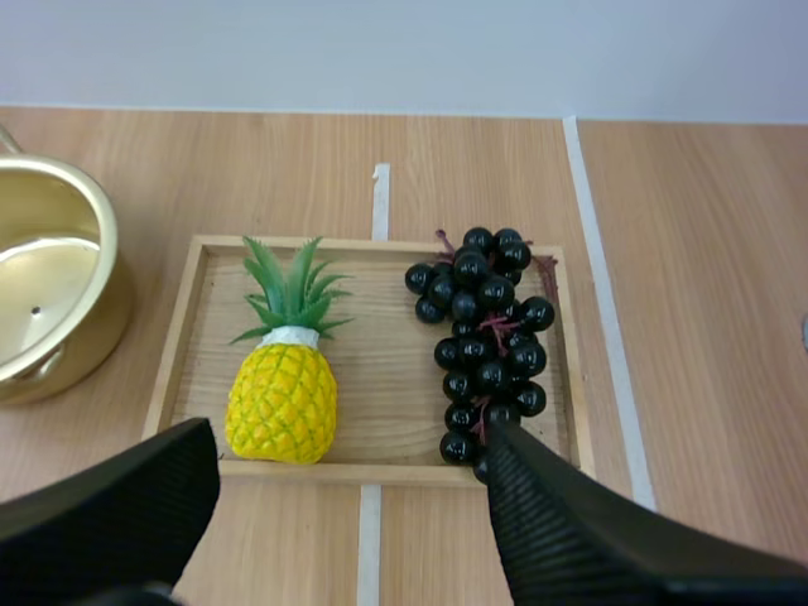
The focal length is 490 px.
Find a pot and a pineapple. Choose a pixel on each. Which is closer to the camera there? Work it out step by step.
Pot: pixel (66, 284), depth: about 34.3 cm
Pineapple: pixel (282, 409), depth: about 24.7 cm
Comparison: 24.7 < 34.3
Closer: pineapple
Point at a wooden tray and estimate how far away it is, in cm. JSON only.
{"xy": [392, 404], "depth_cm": 30.7}
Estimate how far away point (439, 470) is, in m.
0.28
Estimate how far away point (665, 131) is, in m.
0.43
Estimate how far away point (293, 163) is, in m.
0.40
